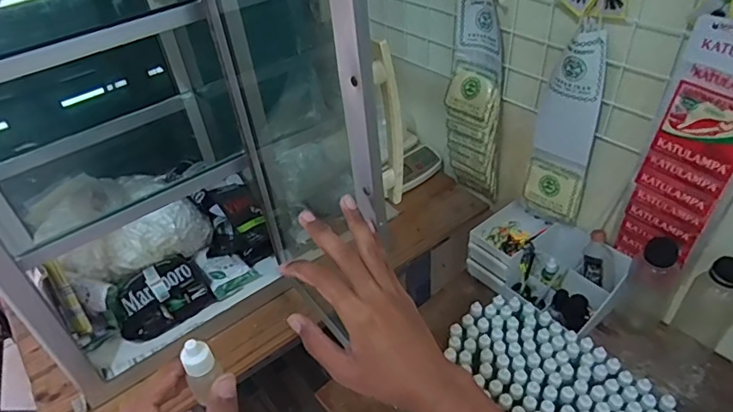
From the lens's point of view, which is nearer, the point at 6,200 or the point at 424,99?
the point at 6,200

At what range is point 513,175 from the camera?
3.104 ft

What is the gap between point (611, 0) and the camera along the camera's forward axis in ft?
2.137

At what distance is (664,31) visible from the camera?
62.9cm

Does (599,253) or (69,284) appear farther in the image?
(599,253)

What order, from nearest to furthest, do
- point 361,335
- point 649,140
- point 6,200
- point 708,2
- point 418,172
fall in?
point 361,335
point 708,2
point 649,140
point 6,200
point 418,172

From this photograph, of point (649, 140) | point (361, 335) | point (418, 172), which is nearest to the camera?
point (361, 335)

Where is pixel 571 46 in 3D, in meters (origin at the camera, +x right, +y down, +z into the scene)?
(0.277, -0.216, 0.695)

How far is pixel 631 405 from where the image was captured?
2.293ft

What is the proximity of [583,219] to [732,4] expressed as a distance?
0.388 meters

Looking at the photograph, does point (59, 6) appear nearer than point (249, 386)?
Yes

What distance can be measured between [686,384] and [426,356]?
57.6cm

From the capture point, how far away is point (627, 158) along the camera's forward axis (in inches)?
28.66

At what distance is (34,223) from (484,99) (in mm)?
736

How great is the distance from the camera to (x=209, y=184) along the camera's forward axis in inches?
31.23

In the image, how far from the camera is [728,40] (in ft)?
1.873

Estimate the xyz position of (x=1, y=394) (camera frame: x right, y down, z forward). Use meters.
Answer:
(-0.989, 0.511, 1.391)

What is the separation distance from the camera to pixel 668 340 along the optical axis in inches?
32.27

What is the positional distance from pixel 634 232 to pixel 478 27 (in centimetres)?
39.8

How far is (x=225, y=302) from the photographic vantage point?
778mm

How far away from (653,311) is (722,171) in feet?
1.119

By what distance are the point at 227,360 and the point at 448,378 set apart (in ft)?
1.550

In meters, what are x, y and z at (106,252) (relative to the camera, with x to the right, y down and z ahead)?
(-0.380, 0.068, 0.748)
